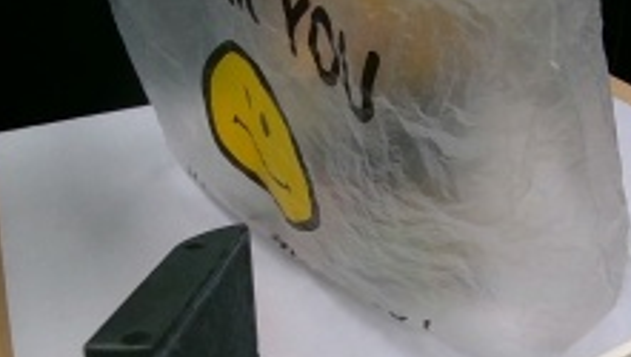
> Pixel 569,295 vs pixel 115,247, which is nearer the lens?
pixel 569,295
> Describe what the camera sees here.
A translucent plastic bag with printing on it stands on a white surface, with something faintly showing through it. A dark gripper finger reaches in from the bottom of the view, and the background behind the surface is black.
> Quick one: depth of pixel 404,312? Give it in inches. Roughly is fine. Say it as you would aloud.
twelve inches
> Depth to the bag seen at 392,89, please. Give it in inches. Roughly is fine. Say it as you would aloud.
eight inches
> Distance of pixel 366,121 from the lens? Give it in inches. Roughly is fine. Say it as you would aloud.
nine inches
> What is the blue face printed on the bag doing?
The printed face is yellow, not blue, and it is smiling.
